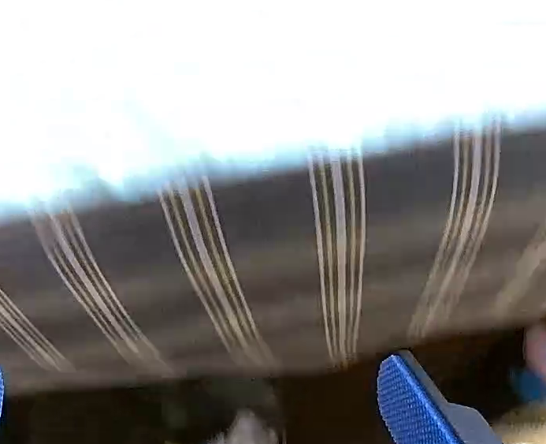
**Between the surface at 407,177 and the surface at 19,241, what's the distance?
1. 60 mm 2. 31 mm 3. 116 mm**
3

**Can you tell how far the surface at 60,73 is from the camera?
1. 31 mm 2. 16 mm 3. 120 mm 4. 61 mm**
3

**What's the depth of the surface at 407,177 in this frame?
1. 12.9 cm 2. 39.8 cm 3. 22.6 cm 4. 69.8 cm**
1

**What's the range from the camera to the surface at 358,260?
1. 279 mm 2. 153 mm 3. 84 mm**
2

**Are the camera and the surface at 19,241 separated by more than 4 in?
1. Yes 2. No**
1

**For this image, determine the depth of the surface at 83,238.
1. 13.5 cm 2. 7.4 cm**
1

